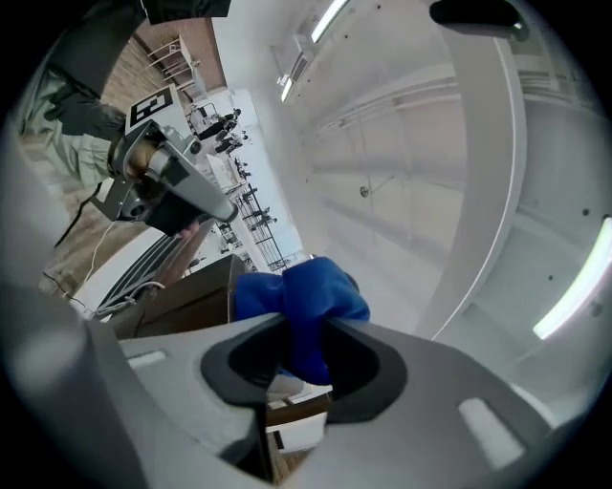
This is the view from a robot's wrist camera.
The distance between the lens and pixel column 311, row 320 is 8.0 cm.
